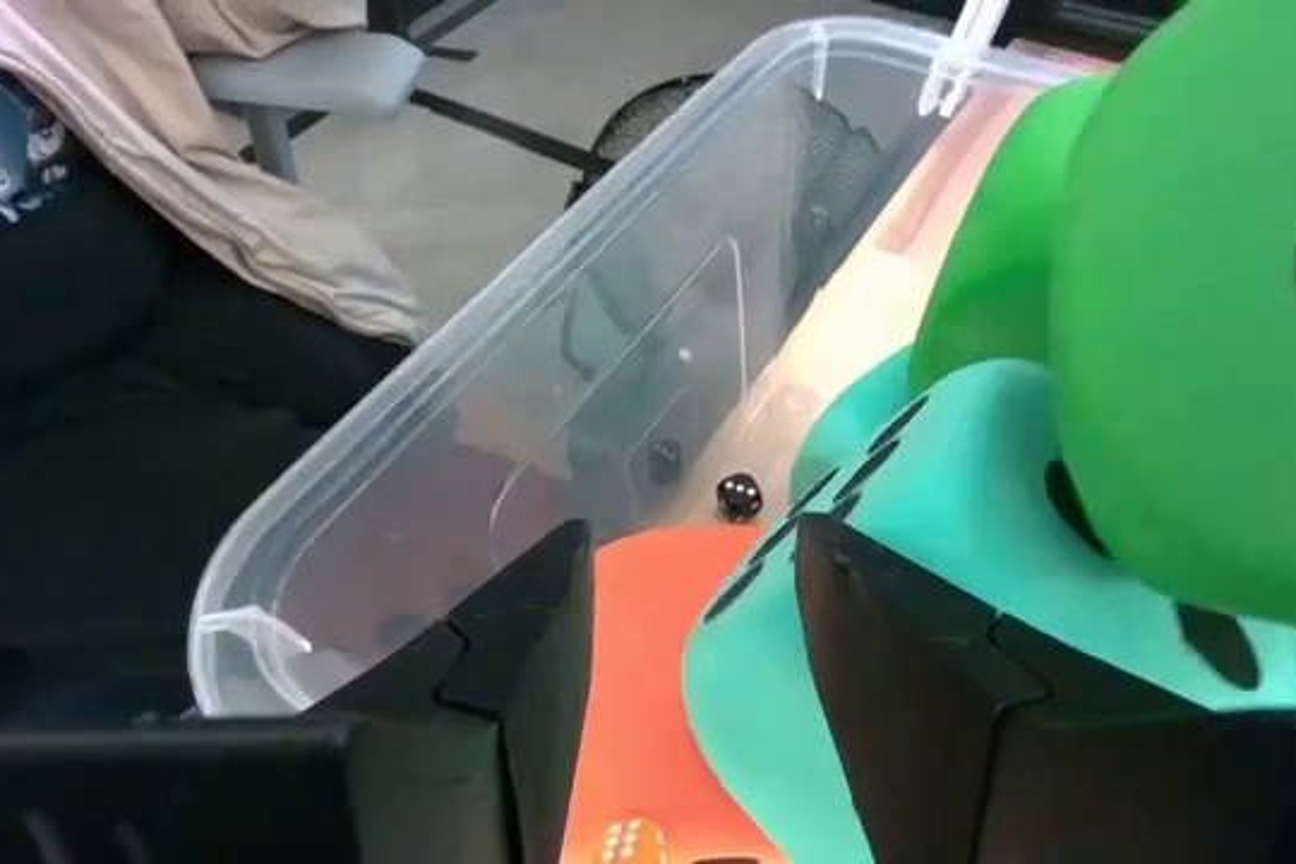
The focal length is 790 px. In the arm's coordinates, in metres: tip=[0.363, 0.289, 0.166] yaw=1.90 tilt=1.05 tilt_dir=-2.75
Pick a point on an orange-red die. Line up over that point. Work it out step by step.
Orange-red die: pixel (654, 697)
Spot straight below the gripper: (715, 630)
Offset right in the picture ~ -0.015 m
Offset up in the picture ~ 0.017 m, after correcting for the viewing angle (in raw pixels, the point is below the landing spot)
Picture right, in the arm's axes = (cos(yaw), sin(yaw)) = (cos(1.90), sin(1.90)) = (-0.323, 0.946)
Picture up, in the arm's axes = (-sin(yaw), cos(yaw)) = (-0.946, -0.323)
Move = offset right * picture right + offset up * picture up = -0.015 * (-0.323, 0.946) + 0.017 * (-0.946, -0.323) = (-0.011, -0.020) m
Goal = tip + move = (0.363, 0.289) + (-0.011, -0.020) = (0.352, 0.269) m
Distance to move = sqrt((-0.011)**2 + (-0.020)**2) = 0.023 m
Already lined up (within 0.02 m)? 0.023 >= 0.02, so no
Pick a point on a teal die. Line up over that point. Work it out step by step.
Teal die: pixel (966, 493)
Spot straight below the gripper: (715, 630)
Offset right in the picture ~ 0.037 m
Offset up in the picture ~ 0.010 m
Picture right, in the arm's axes = (cos(yaw), sin(yaw)) = (cos(1.90), sin(1.90)) = (-0.323, 0.946)
Picture up, in the arm's axes = (-sin(yaw), cos(yaw)) = (-0.946, -0.323)
Move = offset right * picture right + offset up * picture up = 0.037 * (-0.323, 0.946) + 0.010 * (-0.946, -0.323) = (-0.021, 0.032) m
Goal = tip + move = (0.363, 0.289) + (-0.021, 0.032) = (0.342, 0.321) m
Distance to move = sqrt((-0.021)**2 + 0.032**2) = 0.038 m
Already lined up (within 0.02 m)? 0.038 >= 0.02, so no
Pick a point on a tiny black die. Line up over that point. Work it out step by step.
Tiny black die: pixel (733, 498)
Spot straight below the gripper: (715, 630)
Offset right in the picture ~ 0.010 m
Offset up in the picture ~ 0.113 m
Picture right, in the arm's axes = (cos(yaw), sin(yaw)) = (cos(1.90), sin(1.90)) = (-0.323, 0.946)
Picture up, in the arm's axes = (-sin(yaw), cos(yaw)) = (-0.946, -0.323)
Move = offset right * picture right + offset up * picture up = 0.010 * (-0.323, 0.946) + 0.113 * (-0.946, -0.323) = (-0.110, -0.027) m
Goal = tip + move = (0.363, 0.289) + (-0.110, -0.027) = (0.253, 0.262) m
Distance to move = sqrt((-0.110)**2 + (-0.027)**2) = 0.113 m
Already lined up (within 0.02 m)? 0.113 >= 0.02, so no
